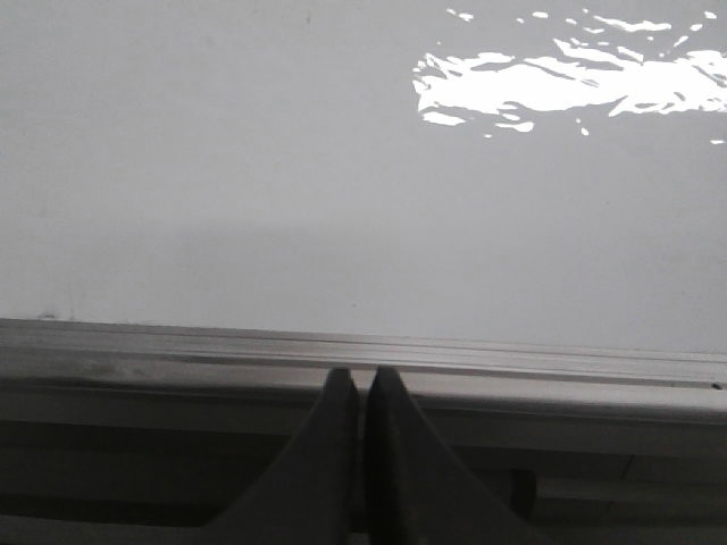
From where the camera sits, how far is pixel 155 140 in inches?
7.92

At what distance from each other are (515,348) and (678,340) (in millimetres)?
52

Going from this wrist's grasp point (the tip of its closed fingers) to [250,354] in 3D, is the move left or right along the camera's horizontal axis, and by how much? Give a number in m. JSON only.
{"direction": "left", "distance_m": 0.036}

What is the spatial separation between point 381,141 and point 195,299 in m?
0.084

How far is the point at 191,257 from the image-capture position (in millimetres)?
194

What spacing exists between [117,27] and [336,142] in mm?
93

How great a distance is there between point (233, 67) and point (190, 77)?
0.053ft

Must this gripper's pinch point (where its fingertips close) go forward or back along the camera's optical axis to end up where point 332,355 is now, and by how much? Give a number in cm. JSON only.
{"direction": "forward", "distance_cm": 6.5}

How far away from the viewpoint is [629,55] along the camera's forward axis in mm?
200

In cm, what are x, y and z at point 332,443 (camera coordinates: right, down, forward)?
(-0.5, 2.9, 8.3)

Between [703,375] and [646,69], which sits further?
[646,69]

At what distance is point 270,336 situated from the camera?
0.607 ft

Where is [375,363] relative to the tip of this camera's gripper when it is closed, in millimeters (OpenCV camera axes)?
(4, 4, 65)

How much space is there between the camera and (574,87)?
19.9 centimetres

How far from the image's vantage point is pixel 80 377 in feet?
0.566

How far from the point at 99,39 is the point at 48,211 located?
6.6cm

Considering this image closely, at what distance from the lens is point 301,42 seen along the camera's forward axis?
20.5 cm

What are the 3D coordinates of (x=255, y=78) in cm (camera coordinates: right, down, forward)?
(-4.0, -6.2, 20.4)

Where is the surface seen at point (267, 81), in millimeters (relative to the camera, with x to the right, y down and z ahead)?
(-35, -61, 204)

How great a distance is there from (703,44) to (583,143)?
0.057 metres

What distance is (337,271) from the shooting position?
192mm

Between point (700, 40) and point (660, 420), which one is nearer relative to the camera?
point (660, 420)

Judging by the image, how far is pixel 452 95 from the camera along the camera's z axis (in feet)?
0.657

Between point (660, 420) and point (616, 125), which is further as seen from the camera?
point (616, 125)

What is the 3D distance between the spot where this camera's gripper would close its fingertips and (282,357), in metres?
0.065
